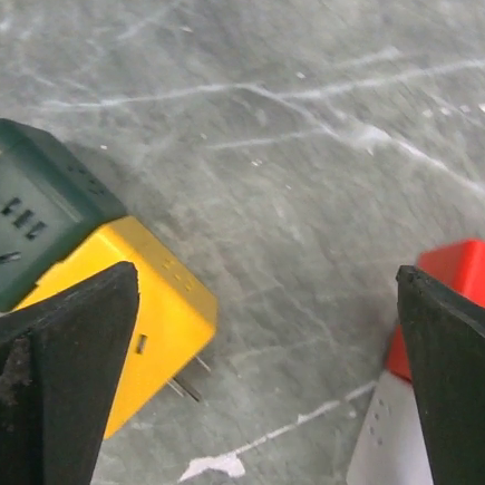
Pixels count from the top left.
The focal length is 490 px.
(1) The gripper is over the yellow cube socket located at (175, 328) and must go to the dark green cube adapter. Which way across the image should it move, left or right?
Solution: left
(2) Two claims: the yellow cube socket is to the left of the dark green cube adapter, or the yellow cube socket is to the right of the dark green cube adapter, from the camera's view. Which direction appears in the true claim: right or left?
Solution: right
(3) Viewing this photo on a small screen that starts at the top and scrolls down, which of the yellow cube socket or the dark green cube adapter comes into view first?
Solution: the dark green cube adapter
